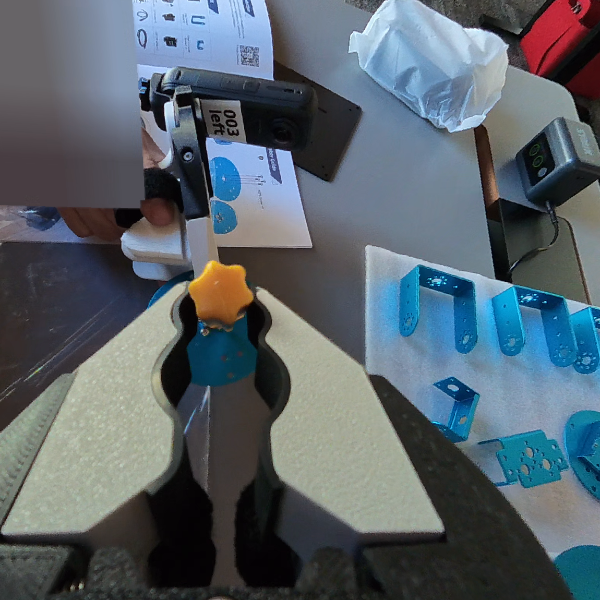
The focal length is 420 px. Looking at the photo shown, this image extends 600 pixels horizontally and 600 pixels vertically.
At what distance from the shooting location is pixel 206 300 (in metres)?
0.11

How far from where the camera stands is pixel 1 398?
0.776 feet

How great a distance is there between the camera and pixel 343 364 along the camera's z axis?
10.0 centimetres

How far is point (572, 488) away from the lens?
37.4cm

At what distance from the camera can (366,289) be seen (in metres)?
0.40

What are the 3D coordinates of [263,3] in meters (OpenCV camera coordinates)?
(-0.049, -0.327, 0.501)

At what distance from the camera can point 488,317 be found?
0.43m

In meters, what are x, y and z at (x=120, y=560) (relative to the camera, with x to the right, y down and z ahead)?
(-0.025, 0.037, 0.052)

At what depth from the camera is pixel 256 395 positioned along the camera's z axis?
30.8cm

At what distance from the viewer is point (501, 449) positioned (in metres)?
0.36

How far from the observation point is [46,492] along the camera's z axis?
0.06m
